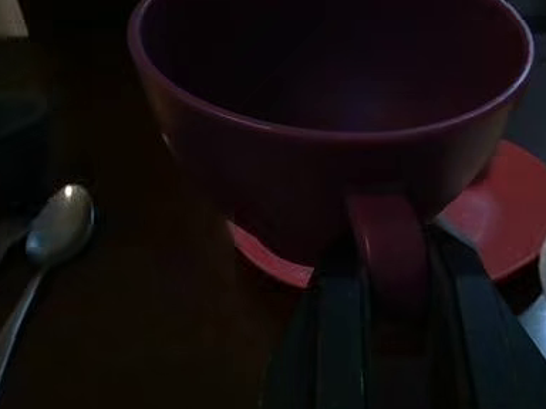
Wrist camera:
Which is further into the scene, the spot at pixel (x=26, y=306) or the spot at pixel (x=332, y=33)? The spot at pixel (x=26, y=306) is farther.
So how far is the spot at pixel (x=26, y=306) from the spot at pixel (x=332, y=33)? That's roughly 24.2cm.
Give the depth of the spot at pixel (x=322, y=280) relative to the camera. 8.5cm or so.
